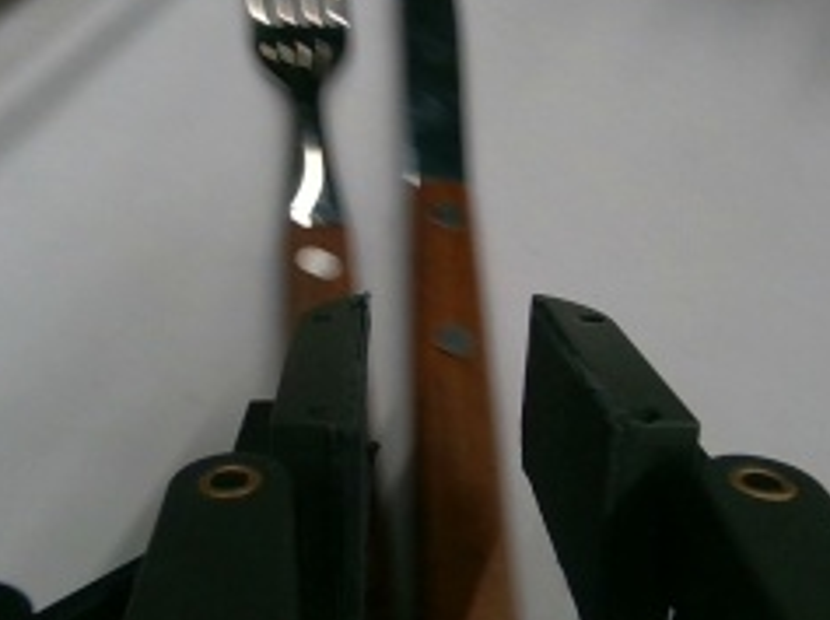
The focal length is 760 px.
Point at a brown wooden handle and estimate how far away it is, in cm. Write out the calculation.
Location: (316, 246)
Edges: (288, 278), (351, 278)
Size in pixels = 351 - 288 = 63 px
Real size ≈ 1.2 cm
Distance from the camera = focal length × real size / size in pixels = 760 × 1.2 / 63 = 14.5 cm
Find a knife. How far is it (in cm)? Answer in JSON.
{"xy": [467, 600], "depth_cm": 9.6}
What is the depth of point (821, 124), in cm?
18.0
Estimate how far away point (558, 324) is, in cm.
8.8
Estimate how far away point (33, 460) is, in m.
0.126
